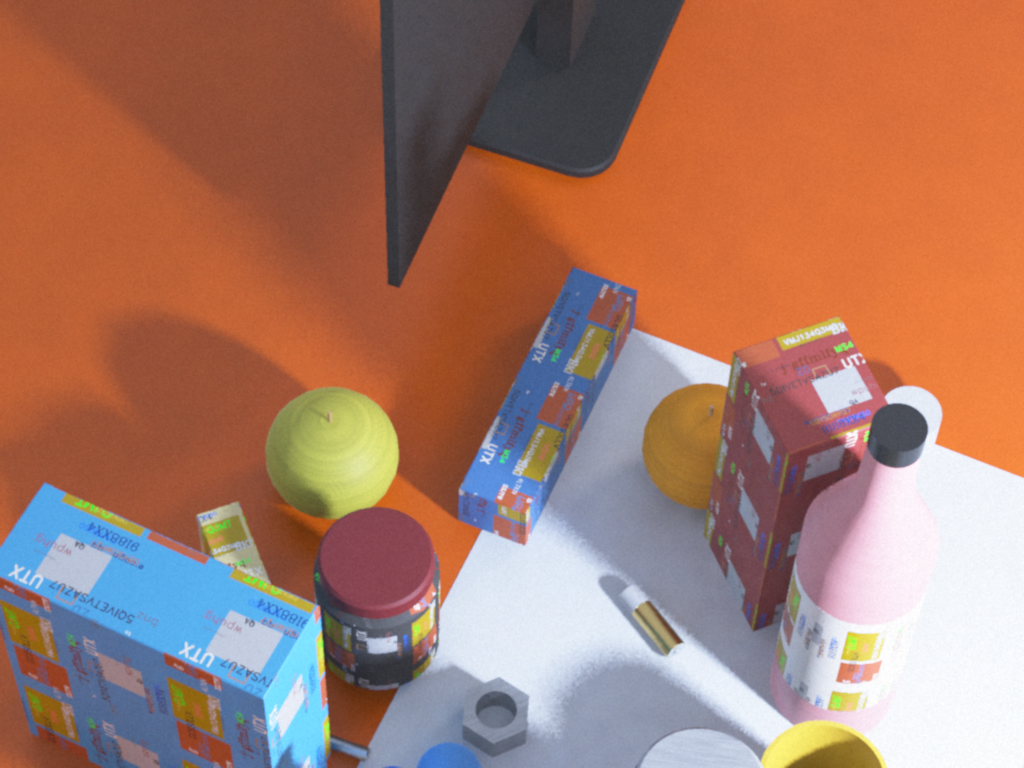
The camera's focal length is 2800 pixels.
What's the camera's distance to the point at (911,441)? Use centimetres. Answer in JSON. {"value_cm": 146}
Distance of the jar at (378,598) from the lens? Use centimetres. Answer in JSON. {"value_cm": 162}
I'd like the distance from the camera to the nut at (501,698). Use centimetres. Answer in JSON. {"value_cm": 169}
